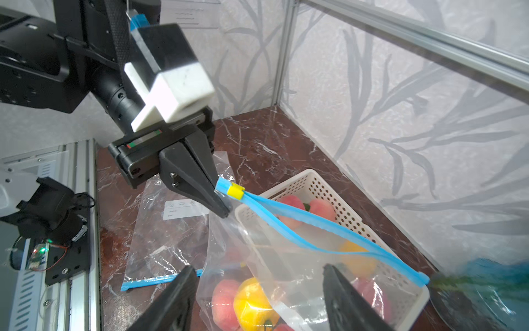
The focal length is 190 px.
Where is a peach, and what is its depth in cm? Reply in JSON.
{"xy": [322, 208], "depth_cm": 47.0}
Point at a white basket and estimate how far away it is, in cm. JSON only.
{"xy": [305, 185], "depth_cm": 55.4}
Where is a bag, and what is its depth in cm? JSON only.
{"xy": [169, 237], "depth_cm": 45.4}
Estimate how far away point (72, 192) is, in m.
0.38
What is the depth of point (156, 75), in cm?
10.4
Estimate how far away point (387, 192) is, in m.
0.57
